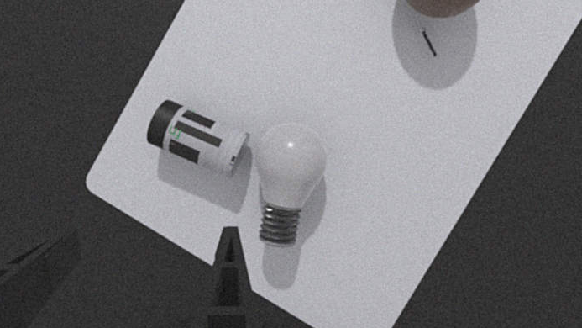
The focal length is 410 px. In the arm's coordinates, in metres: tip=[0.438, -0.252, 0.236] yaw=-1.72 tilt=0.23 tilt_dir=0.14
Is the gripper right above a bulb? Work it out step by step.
Bulb: pixel (287, 178)
Going straight down, the gripper lands at: (227, 184)
Offset right in the picture ≈ 0.046 m
Offset up in the picture ≈ 0.010 m
Picture right, in the arm's axes = (cos(yaw), sin(yaw)) = (cos(-1.72), sin(-1.72)) = (-0.149, -0.989)
Picture up, in the arm's axes = (-sin(yaw), cos(yaw)) = (0.989, -0.149)
Move = offset right × picture right + offset up × picture up = 0.046 × (-0.149, -0.989) + 0.010 × (0.989, -0.149) = (0.003, -0.047) m
New position = tip + move = (0.438, -0.252) + (0.003, -0.047) = (0.441, -0.299) m
Length of the move = √(0.003² + (-0.047)²) = 0.047 m
Lined up (within 0.02 m)? 0.047 ≥ 0.02, so no
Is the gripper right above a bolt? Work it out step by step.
Bolt: pixel (427, 40)
Going straight down, the gripper lands at: (227, 184)
Offset right in the picture ≈ 0.141 m
Offset up in the picture ≈ 0.100 m
Picture right, in the arm's axes = (cos(yaw), sin(yaw)) = (cos(-1.72), sin(-1.72)) = (-0.149, -0.989)
Picture up, in the arm's axes = (-sin(yaw), cos(yaw)) = (0.989, -0.149)
Move = offset right × picture right + offset up × picture up = 0.141 × (-0.149, -0.989) + 0.100 × (0.989, -0.149) = (0.078, -0.154) m
New position = tip + move = (0.438, -0.252) + (0.078, -0.154) = (0.516, -0.406) m
Length of the move = √(0.078² + (-0.154)²) = 0.173 m
Lined up (within 0.02 m)? 0.173 ≥ 0.02, so no
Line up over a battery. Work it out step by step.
Battery: pixel (197, 138)
Going straight down, the gripper lands at: (227, 184)
Offset right in the picture ≈ -0.012 m
Offset up in the picture ≈ 0.035 m
Picture right, in the arm's axes = (cos(yaw), sin(yaw)) = (cos(-1.72), sin(-1.72)) = (-0.149, -0.989)
Picture up, in the arm's axes = (-sin(yaw), cos(yaw)) = (0.989, -0.149)
Move = offset right × picture right + offset up × picture up = -0.012 × (-0.149, -0.989) + 0.035 × (0.989, -0.149) = (0.036, 0.007) m
New position = tip + move = (0.438, -0.252) + (0.036, 0.007) = (0.474, -0.245) m
Length of the move = √(0.036² + 0.007²) = 0.037 m
Lined up already (within 0.02 m)? 0.037 ≥ 0.02, so no
